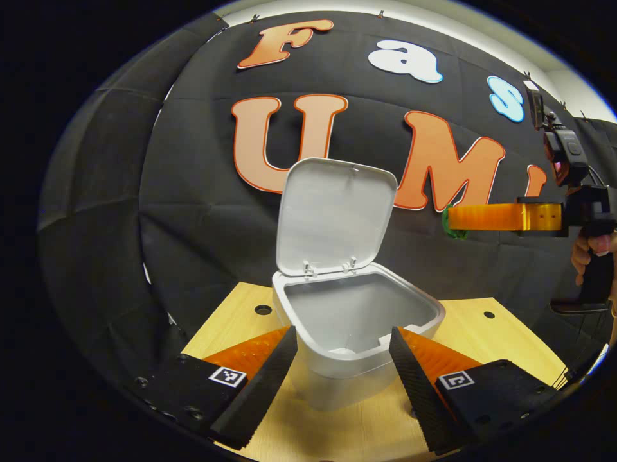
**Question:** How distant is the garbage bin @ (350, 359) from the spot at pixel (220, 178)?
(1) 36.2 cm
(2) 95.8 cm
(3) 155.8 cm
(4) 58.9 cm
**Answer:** (4)

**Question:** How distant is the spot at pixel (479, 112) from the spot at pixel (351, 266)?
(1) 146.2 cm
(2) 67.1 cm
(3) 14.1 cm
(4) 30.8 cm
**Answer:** (2)

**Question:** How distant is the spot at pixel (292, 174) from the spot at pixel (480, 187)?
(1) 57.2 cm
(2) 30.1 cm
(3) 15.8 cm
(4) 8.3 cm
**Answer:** (1)

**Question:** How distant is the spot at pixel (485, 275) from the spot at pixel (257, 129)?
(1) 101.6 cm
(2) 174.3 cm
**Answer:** (1)

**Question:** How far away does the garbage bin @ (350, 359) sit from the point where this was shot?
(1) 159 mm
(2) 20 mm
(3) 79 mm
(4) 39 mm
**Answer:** (1)

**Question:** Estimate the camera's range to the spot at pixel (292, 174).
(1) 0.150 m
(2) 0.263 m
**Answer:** (2)

